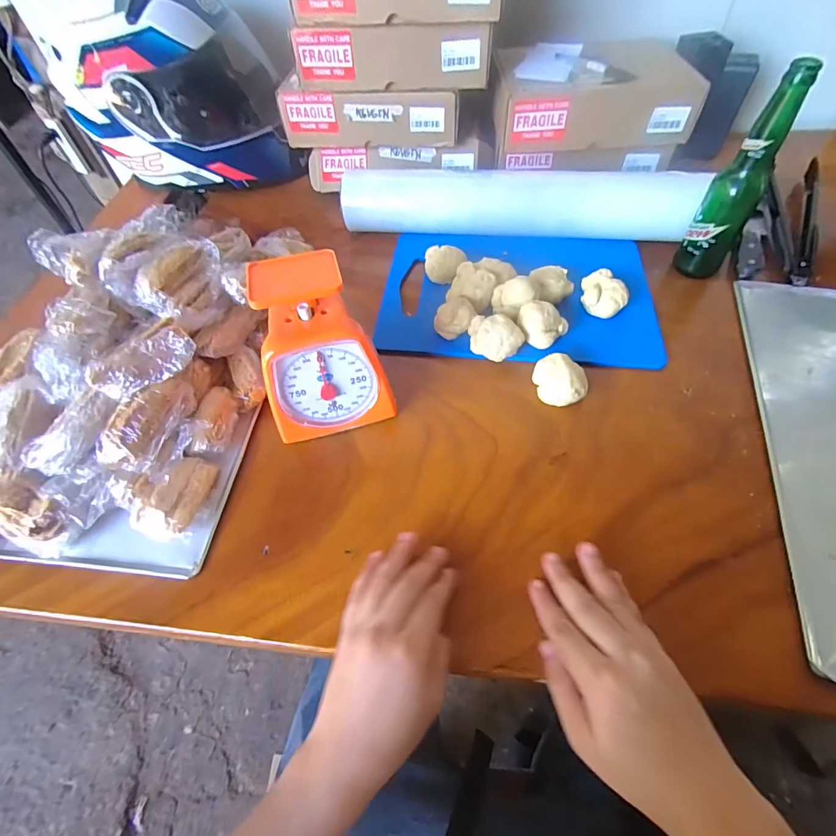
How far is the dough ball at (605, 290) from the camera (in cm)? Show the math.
Opposite edges: (604, 268), (604, 319)
True size ≈ 6.1 cm
Size in pixels = 319 - 268 = 51 px
Focal length ≈ 420 px
Depth = focal length · true size / size in pixels = 420 · 6.1 / 51 = 50.2 cm
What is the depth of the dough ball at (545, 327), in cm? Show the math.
Opposite edges: (522, 304), (555, 342)
True size ≈ 5.6 cm
Size in pixels = √((555 - 522)² + (342 - 304)²) = 50 px
Depth = focal length · true size / size in pixels = 420 · 5.6 / 50 = 47.0 cm
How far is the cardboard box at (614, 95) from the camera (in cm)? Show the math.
Opposite edges: (492, 106), (707, 97)
True size ≈ 31.1 cm
Size in pixels = √((707 - 492)² + (106 - 97)²) = 215 px
Depth = focal length · true size / size in pixels = 420 · 31.1 / 215 = 60.8 cm
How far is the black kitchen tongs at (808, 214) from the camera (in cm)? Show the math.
Opposite edges: (814, 157), (799, 285)
True size ≈ 18.1 cm
Size in pixels = √((814 - 799)² + (285 - 157)²) = 129 px
Depth = focal length · true size / size in pixels = 420 · 18.1 / 129 = 58.9 cm
